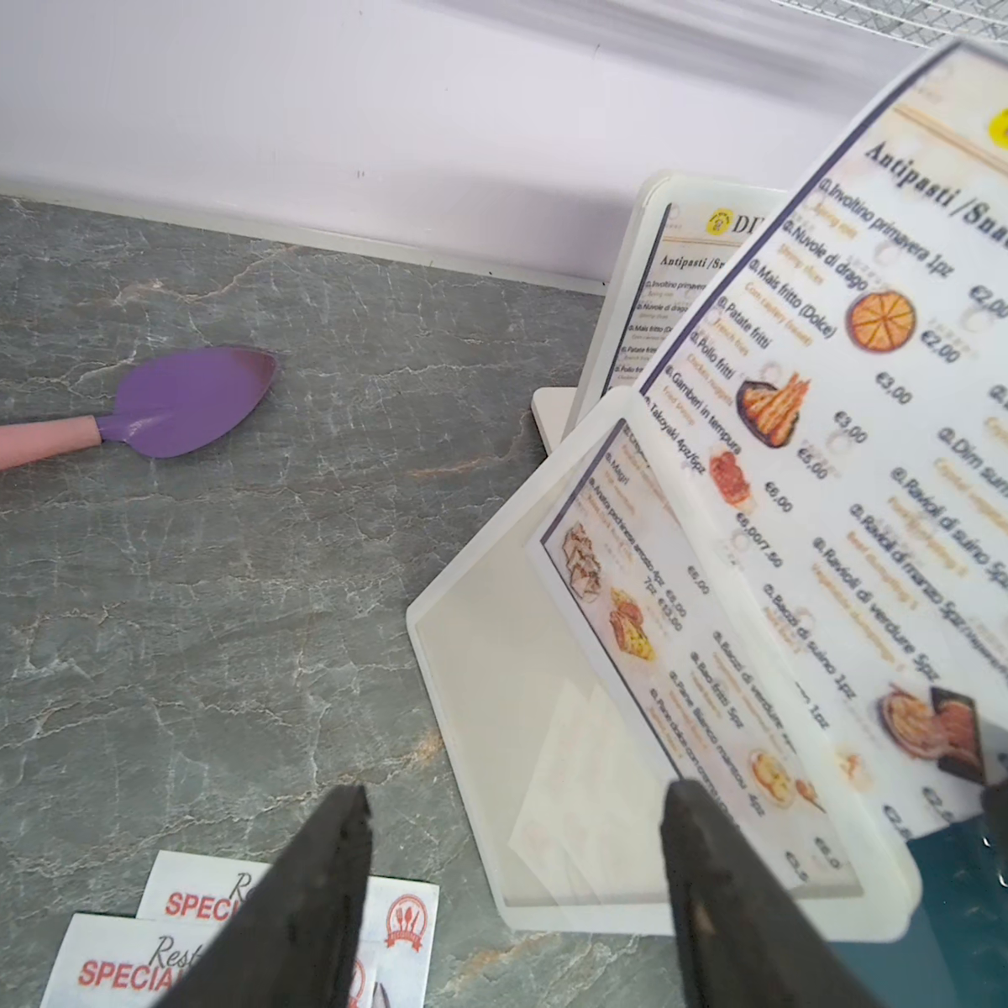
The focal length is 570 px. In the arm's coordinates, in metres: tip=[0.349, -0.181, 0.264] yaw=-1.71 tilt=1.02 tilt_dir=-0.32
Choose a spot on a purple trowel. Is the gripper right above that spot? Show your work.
Purple trowel: pixel (192, 393)
Where the gripper would land: (380, 836)
Error right in the picture ~ -0.149 m
Error up in the picture ~ 0.243 m
Picture right, in the arm's axes = (cos(yaw), sin(yaw)) = (cos(-1.71), sin(-1.71)) = (-0.139, -0.990)
Picture up, in the arm's axes = (-sin(yaw), cos(yaw)) = (0.990, -0.139)
Move = error right * picture right + error up * picture up = -0.149 * (-0.139, -0.990) + 0.243 * (0.990, -0.139) = (0.261, 0.114) m
Target = tip + move = (0.349, -0.181) + (0.261, 0.114) = (0.610, -0.067) m
Length of the move = sqrt(0.261**2 + 0.114**2) = 0.285 m
Lined up (within 0.02 m)? 0.285 >= 0.02, so no
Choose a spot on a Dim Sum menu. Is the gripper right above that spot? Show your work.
Dim Sum menu: pixel (977, 390)
Where the gripper would land: (380, 836)
Error right in the picture ~ 0.109 m
Error up in the picture ~ 0.084 m
Picture right, in the arm's axes = (cos(yaw), sin(yaw)) = (cos(-1.71), sin(-1.71)) = (-0.139, -0.990)
Picture up, in the arm's axes = (-sin(yaw), cos(yaw)) = (0.990, -0.139)
Move = error right * picture right + error up * picture up = 0.109 * (-0.139, -0.990) + 0.084 * (0.990, -0.139) = (0.068, -0.120) m
Target = tip + move = (0.349, -0.181) + (0.068, -0.120) = (0.417, -0.301) m
Length of the move = sqrt(0.068**2 + (-0.120)**2) = 0.138 m
Lined up (within 0.02 m)? 0.138 >= 0.02, so no
